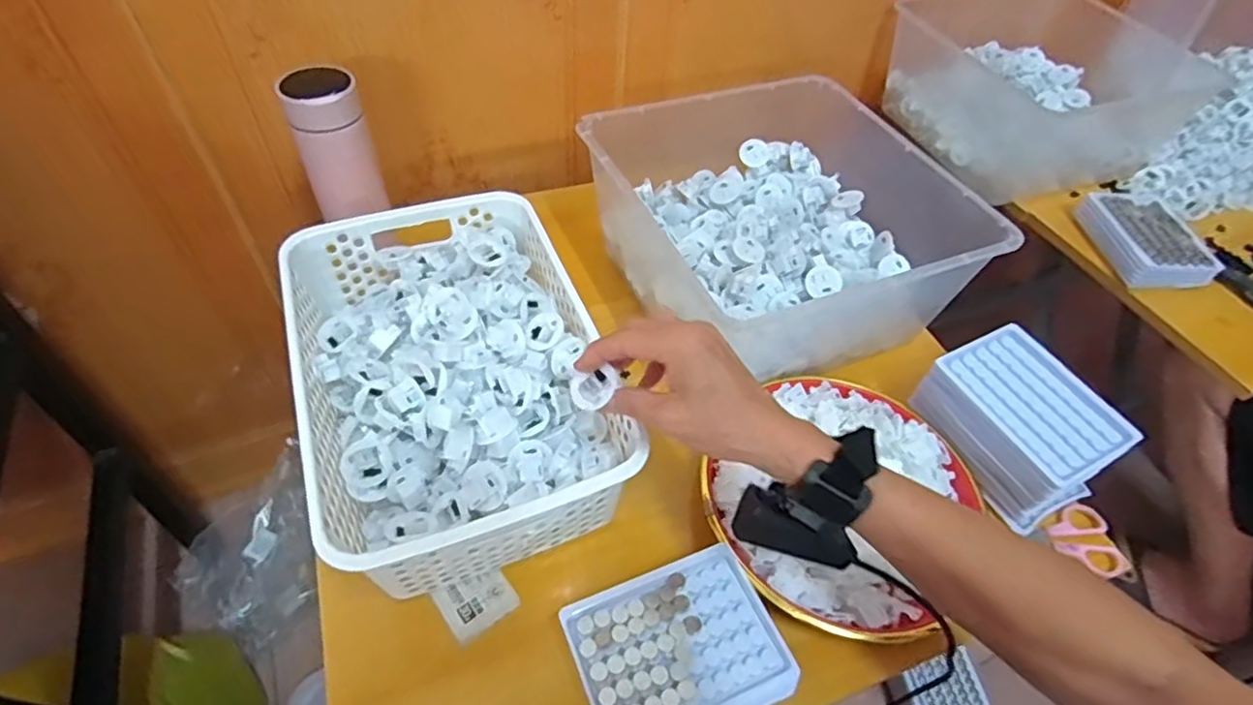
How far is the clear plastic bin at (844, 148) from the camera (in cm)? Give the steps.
Edges: (603, 237), (1024, 237)
Real size ~ 41.8 cm
Size in the image = 1024 - 603 = 421 px
Focal length ~ 630 px
Depth = focal length * real size / size in the image = 630 * 41.8 / 421 = 62.6 cm
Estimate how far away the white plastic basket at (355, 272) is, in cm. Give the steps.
Edges: (419, 204), (497, 570)
Real size ~ 29.3 cm
Size in the image = sqrt((497 - 419)**2 + (570 - 204)**2) = 374 px
Depth = focal length * real size / size in the image = 630 * 29.3 / 374 = 49.4 cm
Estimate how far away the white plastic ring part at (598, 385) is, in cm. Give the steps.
Edges: (569, 386), (621, 386)
Real size ~ 3.4 cm
Size in the image = 621 - 569 = 52 px
Depth = focal length * real size / size in the image = 630 * 3.4 / 52 = 41.2 cm
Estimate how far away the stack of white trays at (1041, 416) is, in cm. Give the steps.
Edges: (946, 353), (1088, 493)
Real size ~ 16.9 cm
Size in the image = sqrt((1088 - 946)**2 + (493 - 353)**2) = 199 px
Depth = focal length * real size / size in the image = 630 * 16.9 / 199 = 53.5 cm
